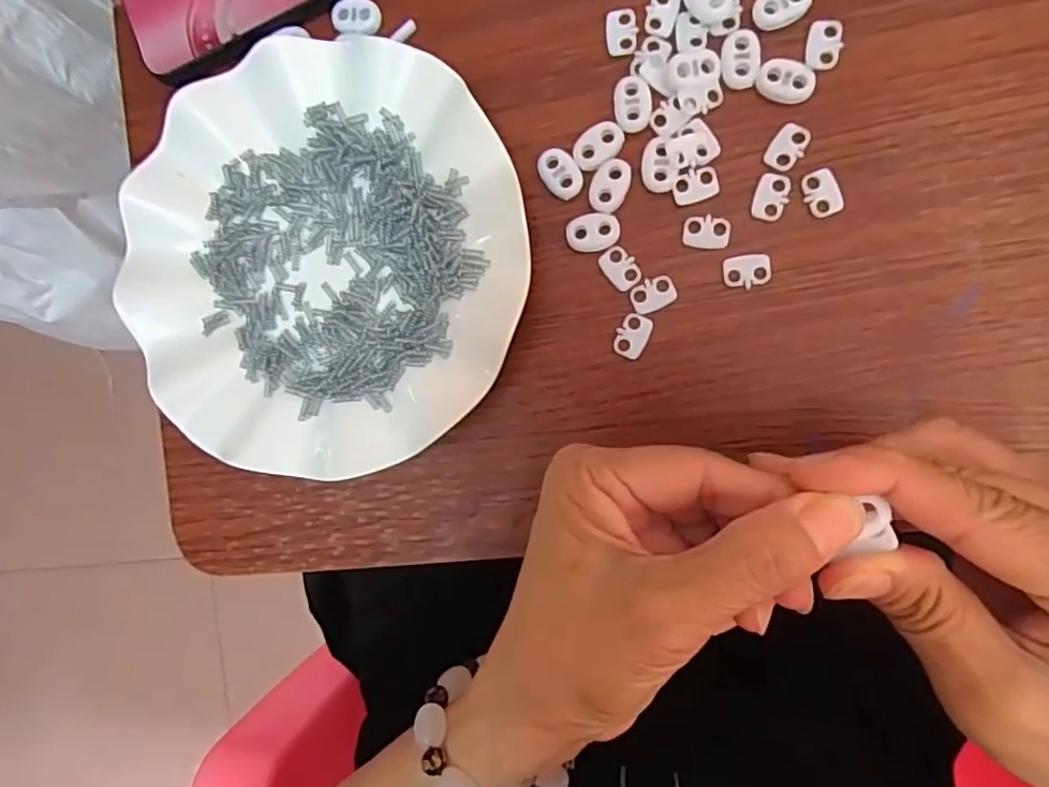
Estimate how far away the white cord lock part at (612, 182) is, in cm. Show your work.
Edge pixels: (621, 159), (598, 212)
Physical size ≈ 2.4 cm
Size in the image = √((621 - 598)² + (212 - 159)²) = 58 px
Focal length ≈ 620 px
Distance from the camera = focal length · physical size / size in the image = 620 · 2.4 / 58 = 25.7 cm
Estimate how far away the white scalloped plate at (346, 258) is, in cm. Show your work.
Edge pixels: (321, 39), (321, 480)
Physical size ≈ 19.9 cm
Size in the image = 480 - 39 = 441 px
Distance from the camera = focal length · physical size / size in the image = 620 · 19.9 / 441 = 28.0 cm
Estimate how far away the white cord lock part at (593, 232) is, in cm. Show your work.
Edge pixels: (565, 232), (620, 232)
Physical size ≈ 2.4 cm
Size in the image = 620 - 565 = 55 px
Distance from the camera = focal length · physical size / size in the image = 620 · 2.4 / 55 = 27.1 cm
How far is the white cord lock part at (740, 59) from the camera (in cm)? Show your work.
Edge pixels: (739, 29), (739, 90)
Physical size ≈ 2.5 cm
Size in the image = 90 - 29 = 61 px
Distance from the camera = focal length · physical size / size in the image = 620 · 2.5 / 61 = 25.4 cm
